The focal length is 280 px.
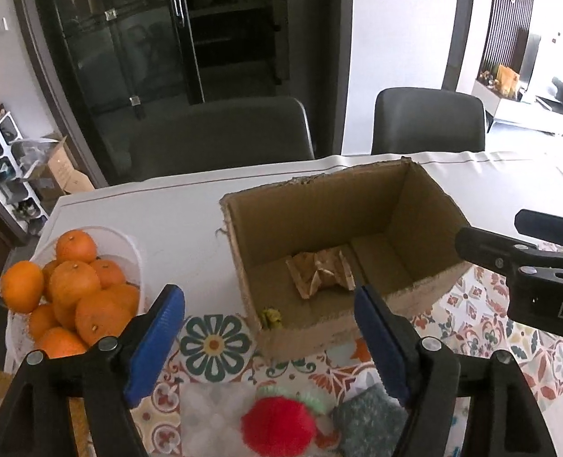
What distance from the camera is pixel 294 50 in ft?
4.150

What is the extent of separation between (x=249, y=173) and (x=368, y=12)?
1050mm

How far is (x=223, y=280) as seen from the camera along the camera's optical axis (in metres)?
0.385

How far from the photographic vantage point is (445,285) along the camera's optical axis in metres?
0.246

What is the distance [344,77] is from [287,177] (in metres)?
0.969

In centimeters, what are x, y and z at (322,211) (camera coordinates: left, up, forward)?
(-4.9, 2.0, 32.9)

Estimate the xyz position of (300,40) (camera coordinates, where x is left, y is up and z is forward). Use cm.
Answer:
(-11.1, 98.5, 121.6)

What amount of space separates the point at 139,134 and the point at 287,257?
0.382 metres

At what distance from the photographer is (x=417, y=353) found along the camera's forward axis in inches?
2.85

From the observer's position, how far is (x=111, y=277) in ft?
1.068

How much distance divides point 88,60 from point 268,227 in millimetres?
1427

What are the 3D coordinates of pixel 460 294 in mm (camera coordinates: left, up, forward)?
(-272, -102, 350)

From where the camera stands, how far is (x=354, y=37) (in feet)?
3.352

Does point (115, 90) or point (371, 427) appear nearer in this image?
point (371, 427)

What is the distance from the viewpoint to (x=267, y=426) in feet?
0.690

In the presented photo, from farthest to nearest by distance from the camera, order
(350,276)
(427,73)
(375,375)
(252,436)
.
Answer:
(427,73) → (350,276) → (375,375) → (252,436)

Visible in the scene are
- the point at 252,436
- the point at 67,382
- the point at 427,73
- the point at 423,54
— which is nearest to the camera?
the point at 67,382

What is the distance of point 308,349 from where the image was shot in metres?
0.268

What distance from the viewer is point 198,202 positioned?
18.92 inches

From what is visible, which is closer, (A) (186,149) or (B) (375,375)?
(B) (375,375)

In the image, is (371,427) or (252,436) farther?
(371,427)

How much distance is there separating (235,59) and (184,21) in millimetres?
409

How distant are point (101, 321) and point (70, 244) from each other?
0.537 feet
